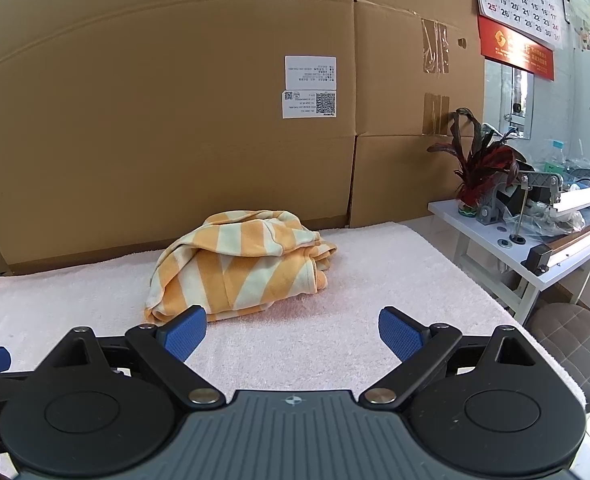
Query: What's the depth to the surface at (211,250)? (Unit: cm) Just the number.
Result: 31.7
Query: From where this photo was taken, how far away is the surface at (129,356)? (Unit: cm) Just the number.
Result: 7.6
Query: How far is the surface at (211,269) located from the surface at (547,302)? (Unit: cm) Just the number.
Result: 90.4
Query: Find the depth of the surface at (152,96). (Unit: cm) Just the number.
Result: 33.0
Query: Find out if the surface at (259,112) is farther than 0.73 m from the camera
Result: No.
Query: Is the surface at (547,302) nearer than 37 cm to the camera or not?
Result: No.
